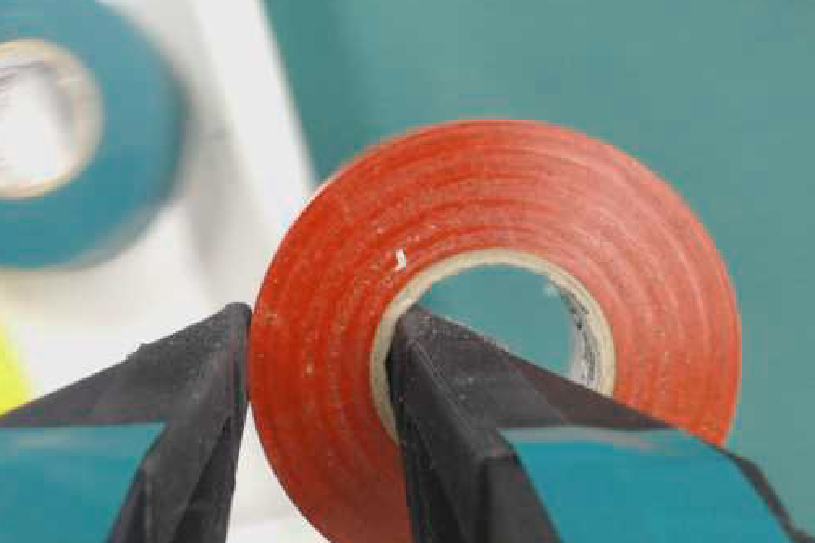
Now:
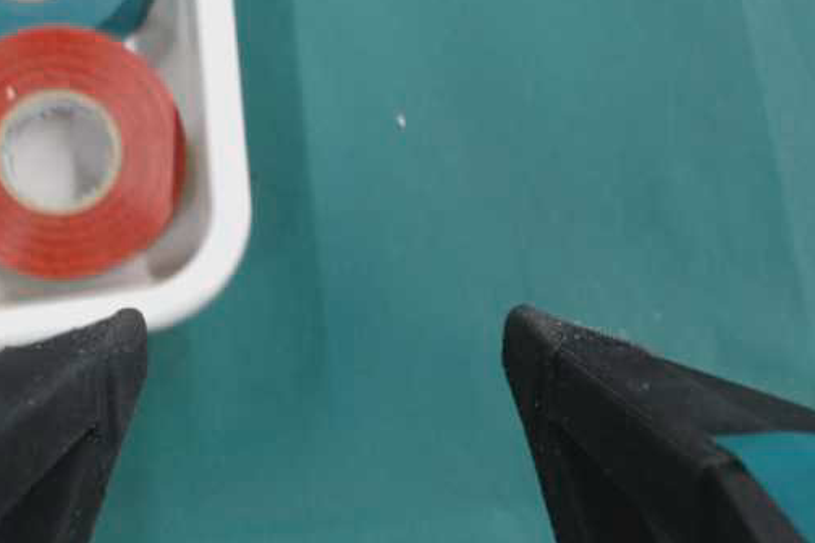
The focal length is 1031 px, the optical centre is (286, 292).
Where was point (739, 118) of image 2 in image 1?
out of view
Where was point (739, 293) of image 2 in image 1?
out of view
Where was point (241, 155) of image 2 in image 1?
hidden
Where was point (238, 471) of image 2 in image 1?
out of view
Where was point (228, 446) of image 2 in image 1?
out of view
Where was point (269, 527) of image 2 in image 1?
out of view
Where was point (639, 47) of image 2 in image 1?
out of view
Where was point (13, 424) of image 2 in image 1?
on the gripper
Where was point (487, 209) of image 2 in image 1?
hidden
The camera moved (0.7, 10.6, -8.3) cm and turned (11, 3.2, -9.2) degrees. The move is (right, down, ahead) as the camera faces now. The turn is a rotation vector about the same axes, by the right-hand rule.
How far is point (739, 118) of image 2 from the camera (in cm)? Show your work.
In image 1: out of view, so can't triangulate
Depth by eye ≈ 29.8 cm
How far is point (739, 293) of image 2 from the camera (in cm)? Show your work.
In image 1: out of view, so can't triangulate
Depth by eye ≈ 28.7 cm
